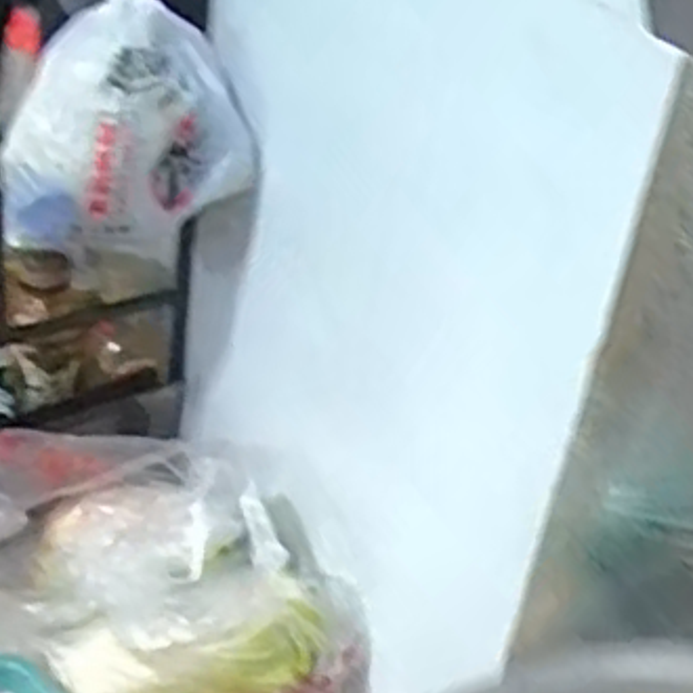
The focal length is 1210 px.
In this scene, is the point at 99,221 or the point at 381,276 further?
the point at 381,276

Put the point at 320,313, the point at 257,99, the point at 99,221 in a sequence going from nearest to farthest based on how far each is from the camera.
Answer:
the point at 99,221 → the point at 257,99 → the point at 320,313

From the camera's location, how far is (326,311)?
992 mm

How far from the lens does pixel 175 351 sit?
1016mm

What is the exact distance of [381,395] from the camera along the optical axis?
1043 mm

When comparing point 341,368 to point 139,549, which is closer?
point 139,549

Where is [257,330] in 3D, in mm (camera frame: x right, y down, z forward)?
(-70, -12, 955)

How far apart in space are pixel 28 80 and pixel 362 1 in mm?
280

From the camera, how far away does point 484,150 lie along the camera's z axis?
109.2cm

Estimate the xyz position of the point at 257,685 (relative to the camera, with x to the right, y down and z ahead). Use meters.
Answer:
(-0.064, 0.243, 0.847)

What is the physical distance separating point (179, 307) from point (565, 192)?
1.210 ft

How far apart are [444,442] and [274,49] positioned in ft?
1.227

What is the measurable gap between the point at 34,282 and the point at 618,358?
486 millimetres

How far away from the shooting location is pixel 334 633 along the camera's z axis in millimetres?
875

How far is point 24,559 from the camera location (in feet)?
2.842

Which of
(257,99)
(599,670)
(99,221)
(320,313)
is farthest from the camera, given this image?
(320,313)

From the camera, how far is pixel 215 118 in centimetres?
83.4

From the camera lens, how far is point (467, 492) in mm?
1079

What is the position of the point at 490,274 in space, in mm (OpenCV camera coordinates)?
(132, -66, 1135)

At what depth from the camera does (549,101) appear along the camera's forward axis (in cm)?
107.9

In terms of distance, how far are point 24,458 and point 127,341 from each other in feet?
0.596

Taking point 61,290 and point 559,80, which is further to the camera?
point 559,80

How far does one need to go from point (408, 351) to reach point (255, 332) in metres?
0.172
